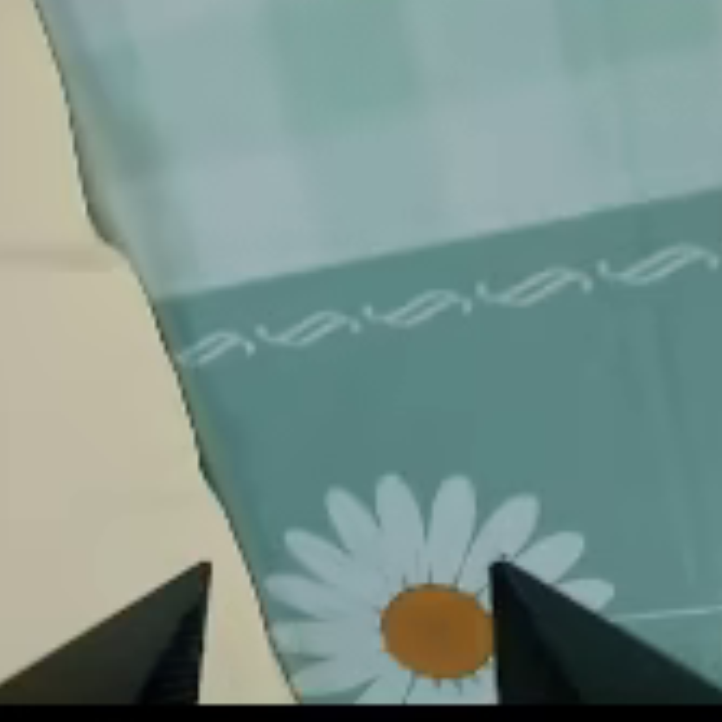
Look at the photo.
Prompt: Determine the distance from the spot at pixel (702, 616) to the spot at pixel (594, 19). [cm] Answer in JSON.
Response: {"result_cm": 18.9}

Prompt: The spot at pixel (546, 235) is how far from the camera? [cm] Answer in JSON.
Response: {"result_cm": 29.7}

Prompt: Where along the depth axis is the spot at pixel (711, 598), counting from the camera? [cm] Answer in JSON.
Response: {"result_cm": 32.0}

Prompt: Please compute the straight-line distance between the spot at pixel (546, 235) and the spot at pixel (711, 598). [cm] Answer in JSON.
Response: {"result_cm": 13.0}

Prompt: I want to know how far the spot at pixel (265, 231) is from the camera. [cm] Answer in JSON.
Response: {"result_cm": 31.2}

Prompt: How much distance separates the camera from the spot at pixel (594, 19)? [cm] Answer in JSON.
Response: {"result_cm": 28.0}

